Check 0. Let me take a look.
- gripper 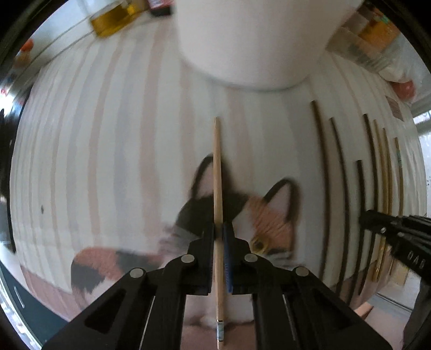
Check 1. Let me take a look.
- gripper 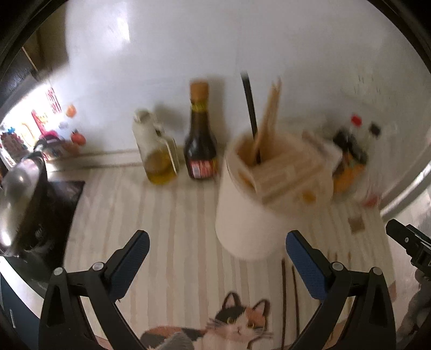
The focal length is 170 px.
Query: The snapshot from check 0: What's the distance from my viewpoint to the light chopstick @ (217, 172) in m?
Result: 0.128m
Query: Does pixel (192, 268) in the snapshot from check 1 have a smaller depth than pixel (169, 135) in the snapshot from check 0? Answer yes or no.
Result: no
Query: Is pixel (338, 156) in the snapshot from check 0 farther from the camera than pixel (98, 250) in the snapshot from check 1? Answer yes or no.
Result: no
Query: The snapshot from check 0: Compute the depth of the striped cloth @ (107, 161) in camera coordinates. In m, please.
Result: 0.124m
